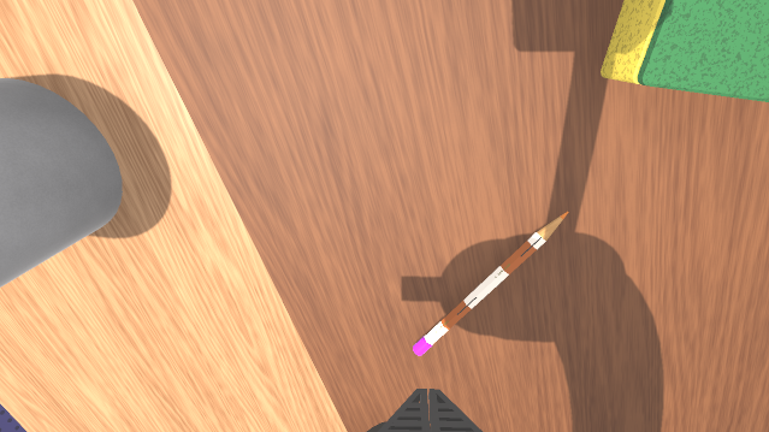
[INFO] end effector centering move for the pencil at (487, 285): right: 37 millimetres, up: 8 millimetres
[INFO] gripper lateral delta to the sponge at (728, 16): right: 97 millimetres
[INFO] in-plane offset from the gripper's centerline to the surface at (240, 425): left: 134 millimetres, down: 125 millimetres
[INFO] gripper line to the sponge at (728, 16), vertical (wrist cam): up: 135 millimetres
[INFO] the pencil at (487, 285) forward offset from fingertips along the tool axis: 73 millimetres
